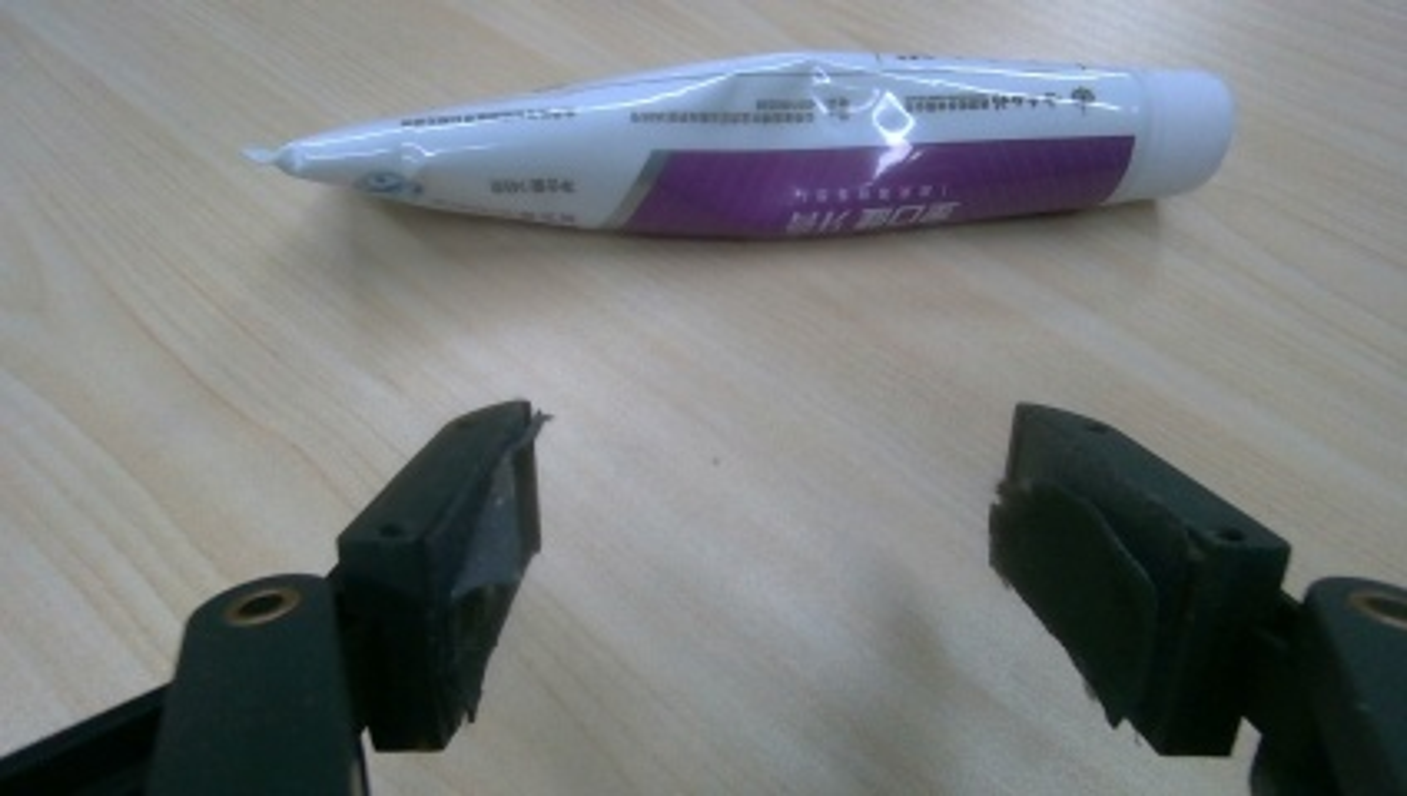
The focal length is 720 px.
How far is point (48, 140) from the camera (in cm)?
17.5
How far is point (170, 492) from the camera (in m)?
0.129
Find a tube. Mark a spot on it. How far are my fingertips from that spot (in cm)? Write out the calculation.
Where the fingertips would meet: at (758, 453), depth ≈ 11.2 cm
Tube: at (784, 144), depth ≈ 14.2 cm
Forward = object depth - fingertip depth = 14.2 - 11.2 = 3.0 cm
Right of the fingertips ≈ 0.8 cm
Down from the fingertips ≈ -5.9 cm
Total distance = sqrt(forward^2 + right^2 + down^2) = sqrt(3.0^2 + 0.8^2 + (-5.9)^2) = 6.7 cm
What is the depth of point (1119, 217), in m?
0.167
